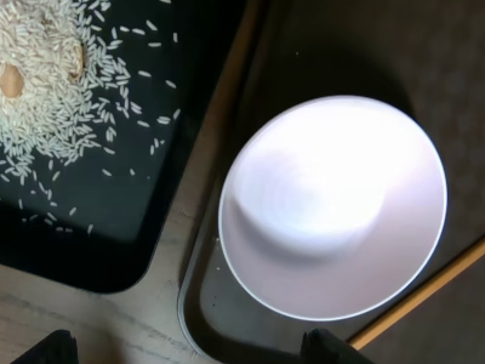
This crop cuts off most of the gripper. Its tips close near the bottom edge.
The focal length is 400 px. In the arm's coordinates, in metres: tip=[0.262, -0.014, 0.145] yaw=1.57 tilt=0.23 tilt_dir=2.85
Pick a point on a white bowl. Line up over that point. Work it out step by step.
White bowl: at (334, 199)
Where the gripper would land: (170, 212)
Gap right in the picture ≈ 0.101 m
Gap up in the picture ≈ 0.006 m
Picture right, in the arm's axes = (cos(yaw), sin(yaw)) = (cos(1.57), sin(1.57)) = (0.001, 1.000)
Picture up, in the arm's axes = (-sin(yaw), cos(yaw)) = (-1.000, 0.001)
Move = gap right * picture right + gap up * picture up = 0.101 * (0.001, 1.000) + 0.006 * (-1.000, 0.001) = (-0.006, 0.101) m
New position = tip + move = (0.262, -0.014) + (-0.006, 0.101) = (0.256, 0.087) m
Length of the move = sqrt((-0.006)^2 + 0.101^2) = 0.101 m
Lined up to begin with (within 0.02 m)? 0.101 >= 0.02, so no
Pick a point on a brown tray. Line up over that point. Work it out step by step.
Brown tray: at (466, 46)
Where the gripper would land: (170, 212)
Gap right in the picture ≈ 0.174 m
Gap up in the picture ≈ 0.096 m
Picture right, in the arm's axes = (cos(yaw), sin(yaw)) = (cos(1.57), sin(1.57)) = (0.001, 1.000)
Picture up, in the arm's axes = (-sin(yaw), cos(yaw)) = (-1.000, 0.001)
Move = gap right * picture right + gap up * picture up = 0.174 * (0.001, 1.000) + 0.096 * (-1.000, 0.001) = (-0.096, 0.174) m
New position = tip + move = (0.262, -0.014) + (-0.096, 0.174) = (0.166, 0.160) m
Length of the move = sqrt((-0.096)^2 + 0.174^2) = 0.199 m
Lined up to begin with (within 0.02 m)? 0.199 >= 0.02, so no
